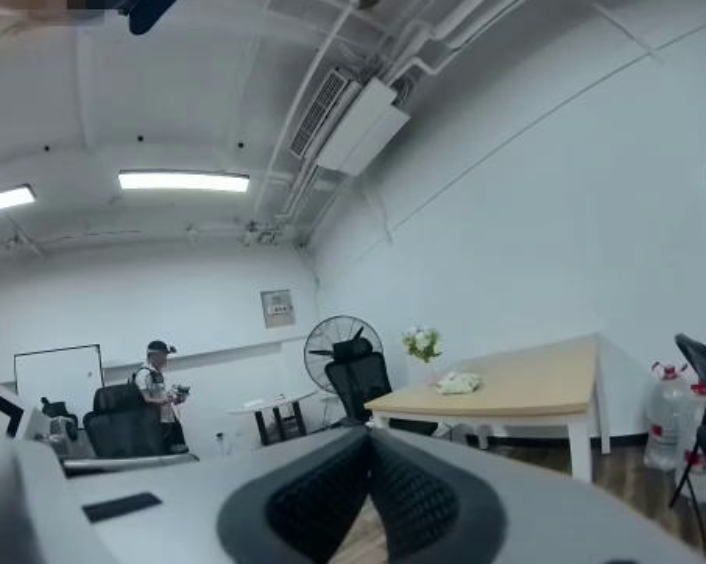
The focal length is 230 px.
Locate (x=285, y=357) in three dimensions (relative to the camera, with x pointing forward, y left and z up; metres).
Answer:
(3.231, 0.976, -1.060)

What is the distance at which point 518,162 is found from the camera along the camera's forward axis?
1.34 meters

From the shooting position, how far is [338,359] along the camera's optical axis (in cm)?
180.7

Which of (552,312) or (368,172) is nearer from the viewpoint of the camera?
(552,312)

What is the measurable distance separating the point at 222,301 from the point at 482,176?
10.850ft

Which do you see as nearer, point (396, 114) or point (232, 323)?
point (396, 114)

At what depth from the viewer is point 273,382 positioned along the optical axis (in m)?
3.02

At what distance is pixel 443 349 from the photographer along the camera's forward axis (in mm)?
1887

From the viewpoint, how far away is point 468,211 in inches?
66.48

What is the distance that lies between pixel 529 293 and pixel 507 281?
17.7 cm

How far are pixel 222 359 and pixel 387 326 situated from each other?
7.213 feet

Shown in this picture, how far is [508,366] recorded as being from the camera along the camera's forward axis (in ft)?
3.17

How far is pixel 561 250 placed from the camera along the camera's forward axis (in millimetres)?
1137

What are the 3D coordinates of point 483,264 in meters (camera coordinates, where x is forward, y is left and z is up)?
(1.588, -0.954, 0.154)

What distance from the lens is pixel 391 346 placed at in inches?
96.36

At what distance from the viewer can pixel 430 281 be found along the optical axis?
6.590ft

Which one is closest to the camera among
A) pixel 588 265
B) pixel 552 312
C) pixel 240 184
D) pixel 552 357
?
pixel 552 357

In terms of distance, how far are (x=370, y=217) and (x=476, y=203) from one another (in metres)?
1.29

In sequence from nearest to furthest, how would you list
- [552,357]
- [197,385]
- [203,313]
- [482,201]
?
[552,357], [482,201], [197,385], [203,313]

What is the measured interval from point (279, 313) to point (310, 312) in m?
0.48

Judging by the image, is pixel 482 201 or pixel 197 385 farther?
pixel 197 385

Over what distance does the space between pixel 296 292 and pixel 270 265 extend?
575 millimetres

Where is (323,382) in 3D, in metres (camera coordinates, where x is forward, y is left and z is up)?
(2.113, 0.296, -0.947)
